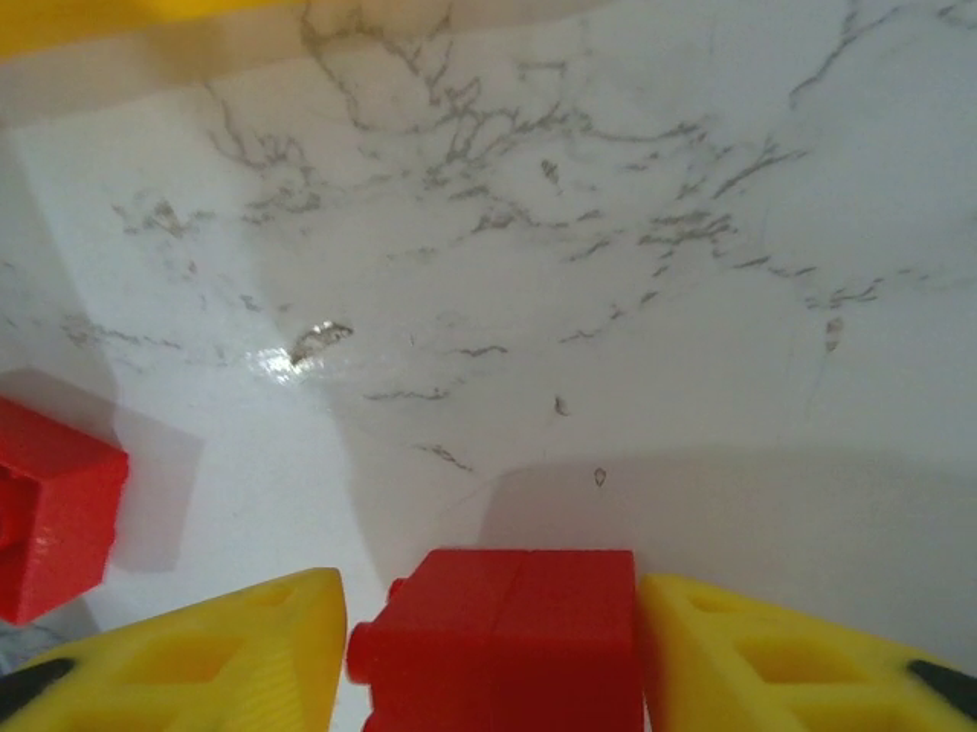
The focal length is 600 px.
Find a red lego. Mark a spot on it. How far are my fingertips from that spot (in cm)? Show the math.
Where the fingertips would meet: pixel (492, 602), depth ≈ 9.3 cm
Red lego: pixel (496, 641), depth ≈ 8.1 cm
Ahead = object depth − fingertip depth = 8.1 − 9.3 = -1.2 cm
Right of the fingertips ≈ 0.1 cm
Down from the fingertips ≈ 0.1 cm
Distance = √(ahead² + right² + down²) = √((-1.2)² + 0.1² + 0.1²) = 1.2 cm
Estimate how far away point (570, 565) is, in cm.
10.4
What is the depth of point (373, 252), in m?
0.114
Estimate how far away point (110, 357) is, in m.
0.131
